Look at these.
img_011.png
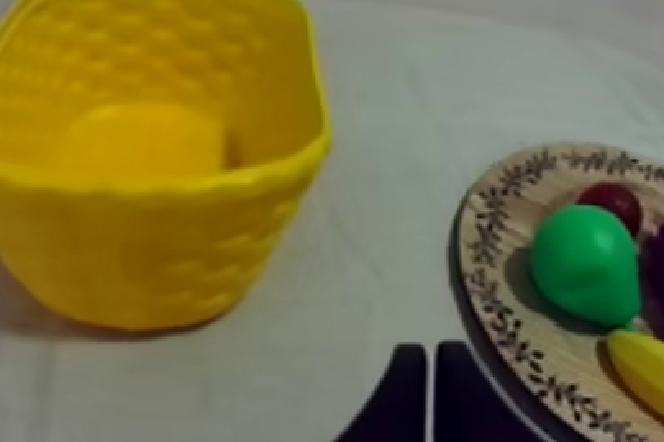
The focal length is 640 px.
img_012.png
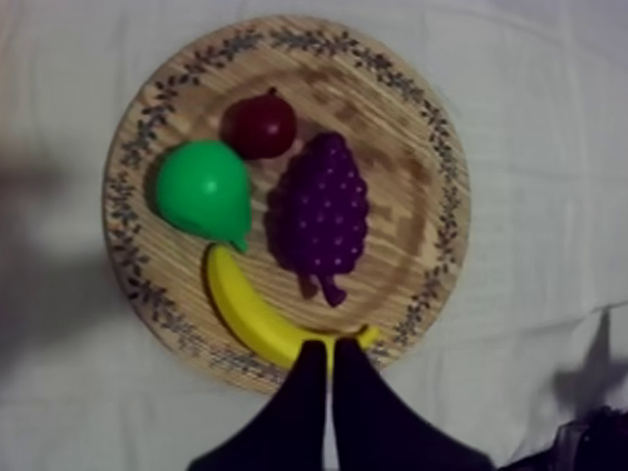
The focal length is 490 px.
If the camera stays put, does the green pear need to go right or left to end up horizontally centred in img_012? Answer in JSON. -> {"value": "right"}
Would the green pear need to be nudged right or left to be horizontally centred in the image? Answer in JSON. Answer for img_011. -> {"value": "left"}
